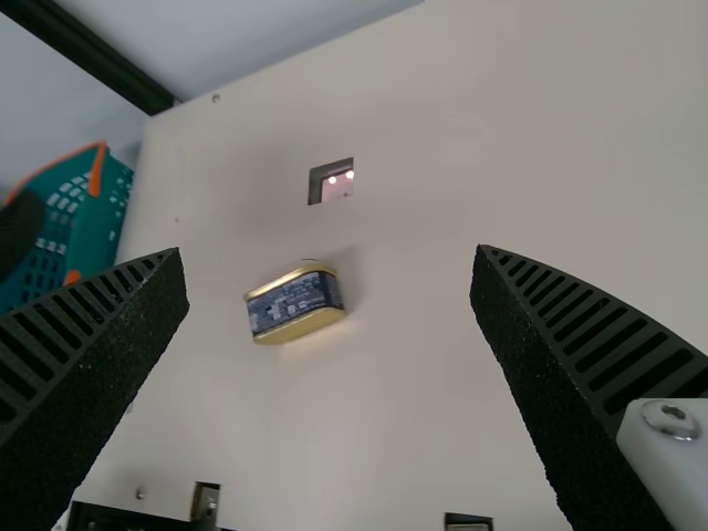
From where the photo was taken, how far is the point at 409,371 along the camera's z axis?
406 millimetres

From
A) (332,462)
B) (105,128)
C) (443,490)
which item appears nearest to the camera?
(443,490)

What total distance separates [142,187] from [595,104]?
0.650 metres

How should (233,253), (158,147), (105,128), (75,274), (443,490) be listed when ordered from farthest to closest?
(105,128), (158,147), (75,274), (233,253), (443,490)

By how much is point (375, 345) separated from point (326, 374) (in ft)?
0.200

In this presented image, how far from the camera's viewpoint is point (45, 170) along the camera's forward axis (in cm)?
80.5

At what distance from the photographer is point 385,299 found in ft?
1.442

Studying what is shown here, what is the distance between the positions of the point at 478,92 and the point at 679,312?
0.282m

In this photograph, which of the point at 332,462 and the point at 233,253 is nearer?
the point at 332,462

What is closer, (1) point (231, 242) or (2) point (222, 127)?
(1) point (231, 242)

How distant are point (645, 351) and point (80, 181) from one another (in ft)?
3.172

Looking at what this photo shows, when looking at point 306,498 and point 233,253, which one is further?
point 233,253

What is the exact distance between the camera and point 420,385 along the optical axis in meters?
0.397

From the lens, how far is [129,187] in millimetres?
732

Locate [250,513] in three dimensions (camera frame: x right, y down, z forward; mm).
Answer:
(-106, 253, 438)

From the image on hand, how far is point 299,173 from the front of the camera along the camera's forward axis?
54.7 cm

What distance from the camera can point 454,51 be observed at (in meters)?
0.489

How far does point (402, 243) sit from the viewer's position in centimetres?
44.9

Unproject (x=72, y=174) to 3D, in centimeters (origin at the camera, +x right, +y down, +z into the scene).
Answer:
(-53.1, -17.1, 80.8)

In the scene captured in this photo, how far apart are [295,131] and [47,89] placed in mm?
546

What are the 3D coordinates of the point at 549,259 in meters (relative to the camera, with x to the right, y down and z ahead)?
(0.170, -0.005, 0.378)

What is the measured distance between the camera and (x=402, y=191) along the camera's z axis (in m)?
0.467

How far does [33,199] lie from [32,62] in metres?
0.234
